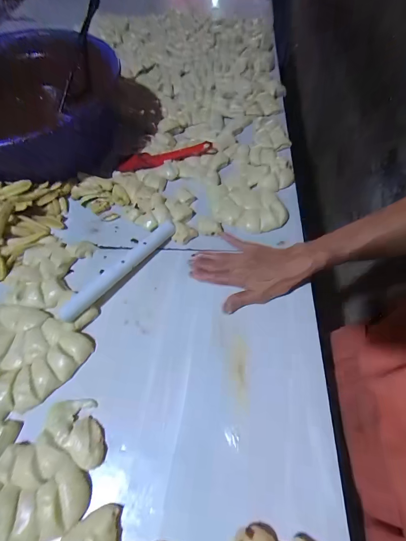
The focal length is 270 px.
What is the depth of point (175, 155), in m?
0.551
